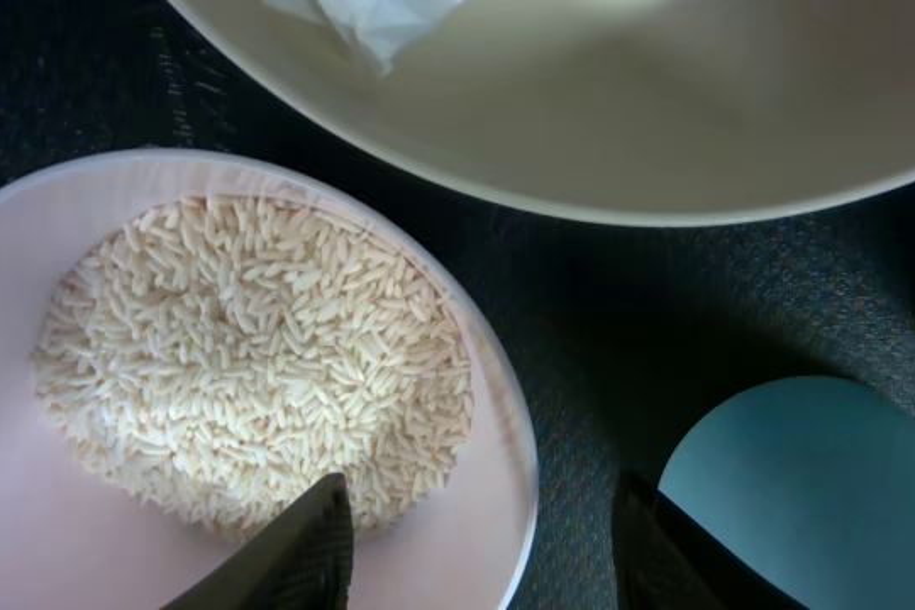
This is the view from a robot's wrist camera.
Which side of the white tissue wad, right or left from the camera's view, can a gripper come in from sideways with no risk of bumping the light blue cup? Left.
Is it wrong to say the light blue cup isn't to the right of the white rice? Yes.
Of the two upright gridlines in a rule-of-thirds overlay, which one, right or left, is more distant from the white rice? Right.
After mirroring the image top-to-bottom, which would appear higher, the white rice or the white tissue wad? The white rice.
